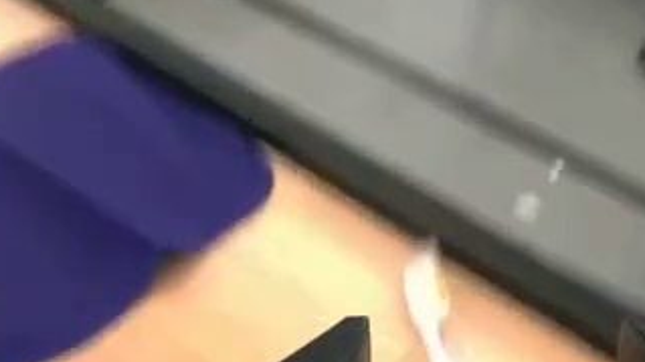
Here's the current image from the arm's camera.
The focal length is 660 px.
What distance separates the spot at pixel (550,51) from the camera?
=> Roughly 195.6 cm.
Tell me the distance from the viewpoint to the spot at pixel (280,207).
=> Roughly 34.0 cm.
How far off is the spot at pixel (160,73) from whoever took this picture?
=> Roughly 40.2 cm.
I wonder if the spot at pixel (619,156) is further away from the camera than the spot at pixel (41,255). Reply YES or NO.
=> YES.
How much farther from the camera is the spot at pixel (619,227) than the spot at pixel (322,348)?
=> Roughly 133.3 cm.
